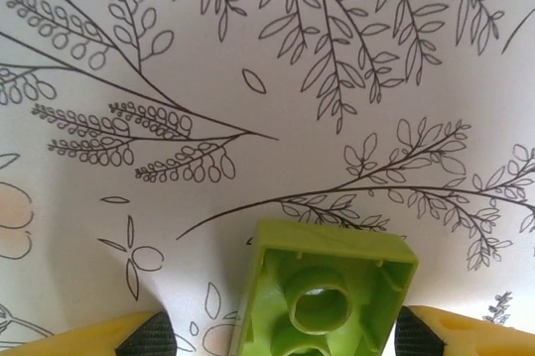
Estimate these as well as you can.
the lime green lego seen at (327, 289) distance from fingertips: 2.0 cm
